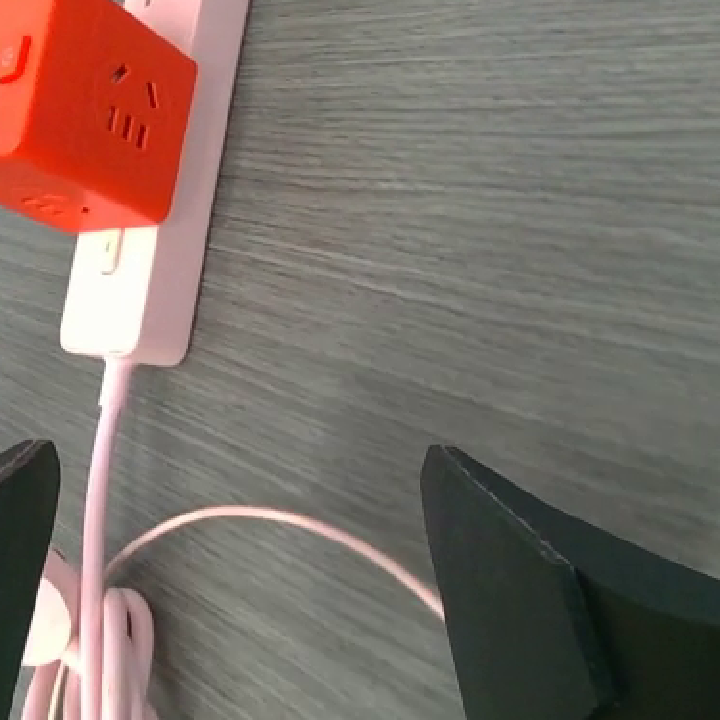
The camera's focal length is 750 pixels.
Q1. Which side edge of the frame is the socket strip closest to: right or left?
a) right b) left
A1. b

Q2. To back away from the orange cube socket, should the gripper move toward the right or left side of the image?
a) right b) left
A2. a

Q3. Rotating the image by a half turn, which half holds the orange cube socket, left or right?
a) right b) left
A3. a

